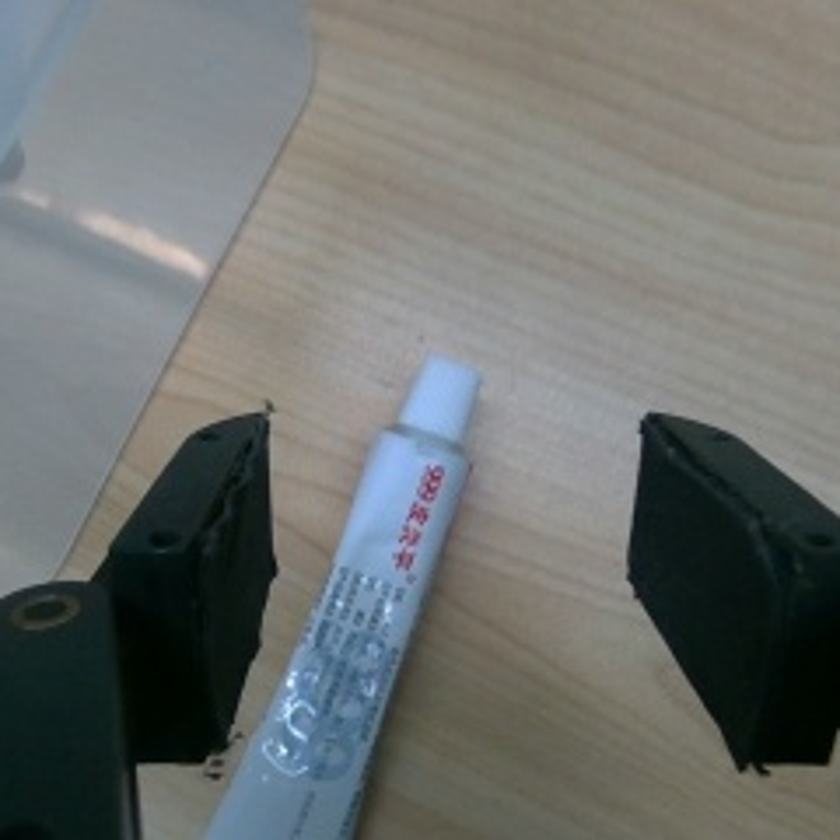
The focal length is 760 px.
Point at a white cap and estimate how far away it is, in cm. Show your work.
Pixel: (439, 397)
Edge pixels: (430, 430), (455, 361)
Size in pixels = sqrt((455 - 430)**2 + (430 - 361)**2) = 73 px
Real size ~ 1.7 cm
Depth = focal length * real size / size in pixels = 760 * 1.7 / 73 = 17.7 cm
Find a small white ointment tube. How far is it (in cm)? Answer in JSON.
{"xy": [292, 796], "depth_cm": 14.7}
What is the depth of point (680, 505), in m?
0.09
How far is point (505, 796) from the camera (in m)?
0.16
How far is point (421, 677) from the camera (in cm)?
16.7
